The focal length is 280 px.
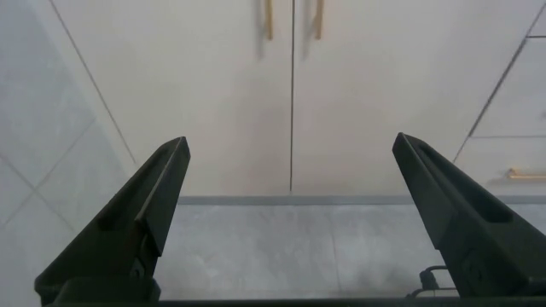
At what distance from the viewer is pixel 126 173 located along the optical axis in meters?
0.713

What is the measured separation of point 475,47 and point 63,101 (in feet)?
2.494

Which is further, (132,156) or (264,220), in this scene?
(264,220)

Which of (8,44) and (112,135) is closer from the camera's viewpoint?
(8,44)

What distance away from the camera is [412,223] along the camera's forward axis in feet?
2.638

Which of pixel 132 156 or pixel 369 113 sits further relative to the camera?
pixel 132 156

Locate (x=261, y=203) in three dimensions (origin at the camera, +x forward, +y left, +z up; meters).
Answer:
(0.864, 0.024, -0.140)

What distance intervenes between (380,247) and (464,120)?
391mm

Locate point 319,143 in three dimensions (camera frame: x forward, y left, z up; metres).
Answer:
(0.638, -0.117, 0.036)

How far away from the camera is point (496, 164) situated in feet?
2.207

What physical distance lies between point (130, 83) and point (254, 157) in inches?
12.15

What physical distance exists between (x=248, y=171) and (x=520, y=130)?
0.638 meters

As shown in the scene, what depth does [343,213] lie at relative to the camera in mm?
837

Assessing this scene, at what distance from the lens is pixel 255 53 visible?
0.493 meters

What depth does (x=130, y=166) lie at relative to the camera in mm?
701

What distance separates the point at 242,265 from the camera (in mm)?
738

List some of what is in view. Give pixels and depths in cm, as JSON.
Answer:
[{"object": "double cabinet doors", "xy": [292, 85], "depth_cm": 53.7}]

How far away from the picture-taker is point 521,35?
45.3cm
